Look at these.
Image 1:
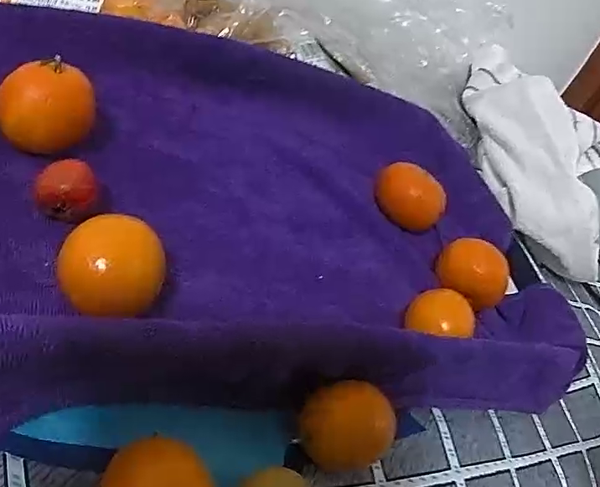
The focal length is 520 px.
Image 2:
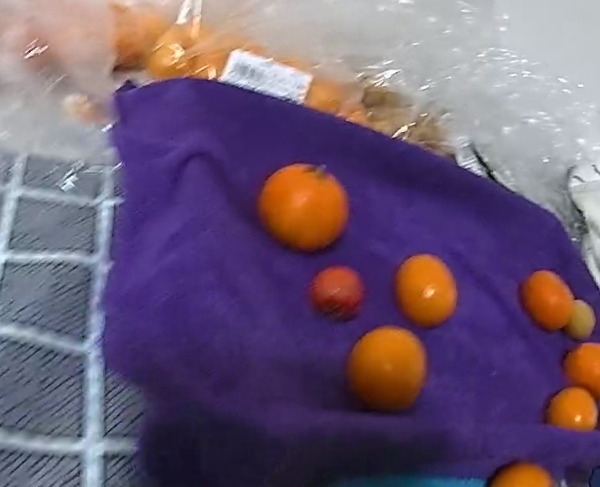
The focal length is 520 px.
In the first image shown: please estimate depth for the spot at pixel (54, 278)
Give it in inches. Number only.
6.0
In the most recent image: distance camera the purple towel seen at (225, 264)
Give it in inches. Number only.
7.4
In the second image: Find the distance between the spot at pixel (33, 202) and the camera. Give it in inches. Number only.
8.1
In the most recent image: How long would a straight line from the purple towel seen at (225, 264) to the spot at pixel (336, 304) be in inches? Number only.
2.4
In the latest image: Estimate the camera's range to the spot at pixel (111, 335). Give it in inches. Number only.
5.4
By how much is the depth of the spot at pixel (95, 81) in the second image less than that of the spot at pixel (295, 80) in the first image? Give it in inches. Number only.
2.4
